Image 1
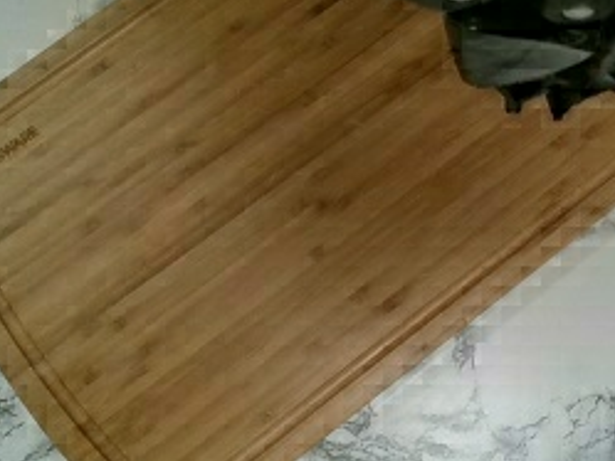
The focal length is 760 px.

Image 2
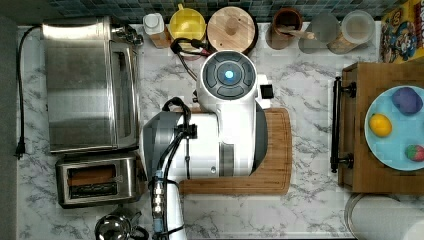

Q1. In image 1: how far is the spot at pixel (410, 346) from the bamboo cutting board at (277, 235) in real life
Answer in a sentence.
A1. The 3D distance between the bamboo cutting board at (277, 235) and the spot at pixel (410, 346) comes to 10.3 cm.

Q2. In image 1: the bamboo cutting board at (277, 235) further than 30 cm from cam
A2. Yes.

